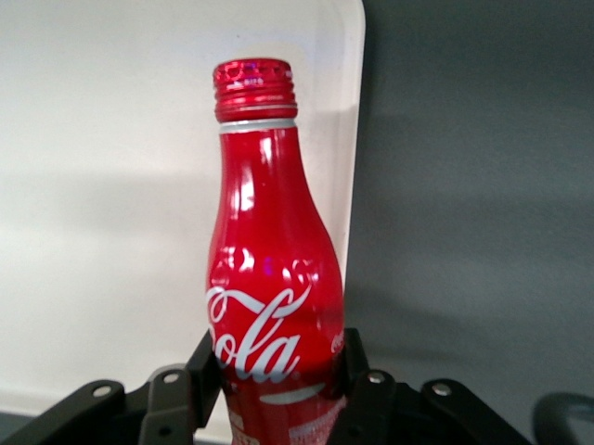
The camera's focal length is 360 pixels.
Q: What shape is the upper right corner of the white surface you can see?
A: The corner is rounded.
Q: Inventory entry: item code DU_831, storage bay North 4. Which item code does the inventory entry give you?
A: The item code is DU_831.
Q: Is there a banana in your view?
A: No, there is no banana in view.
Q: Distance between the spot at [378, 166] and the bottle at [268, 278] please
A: roughly 108 mm
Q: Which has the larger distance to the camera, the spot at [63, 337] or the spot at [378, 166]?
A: the spot at [63, 337]
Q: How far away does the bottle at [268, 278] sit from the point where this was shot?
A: The camera is 110 mm from the bottle at [268, 278].
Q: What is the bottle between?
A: Your black gripper fingers.
